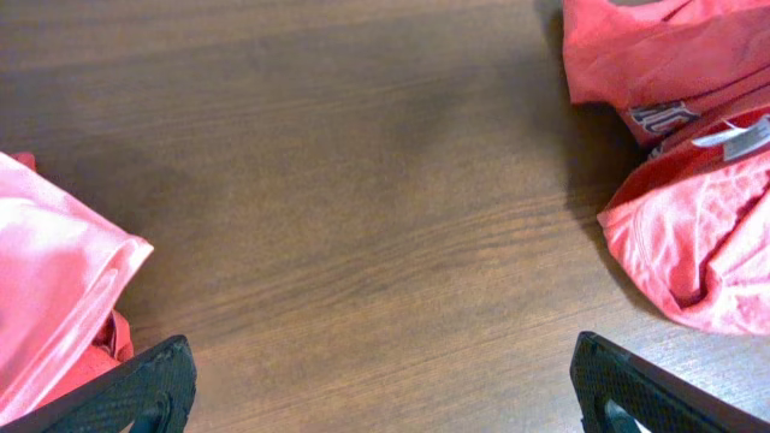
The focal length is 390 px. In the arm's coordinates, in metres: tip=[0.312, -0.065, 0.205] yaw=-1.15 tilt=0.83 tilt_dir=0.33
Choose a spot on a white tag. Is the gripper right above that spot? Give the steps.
White tag: pixel (744, 143)
Going straight down, the gripper lands at: (355, 363)
Error right in the image ≈ 0.270 m
Error up in the image ≈ 0.149 m
Image right, in the arm's axes = (cos(yaw), sin(yaw)) = (cos(-1.15), sin(-1.15)) = (0.408, -0.913)
Image up, in the arm's axes = (-sin(yaw), cos(yaw)) = (0.913, 0.408)
Move = error right × image right + error up × image up = 0.270 × (0.408, -0.913) + 0.149 × (0.913, 0.408) = (0.246, -0.186) m
Target = tip + move = (0.312, -0.065) + (0.246, -0.186) = (0.558, -0.251) m
Distance to move = √(0.246² + (-0.186)²) = 0.308 m
Lined up (within 0.02 m)? 0.308 ≥ 0.02, so no
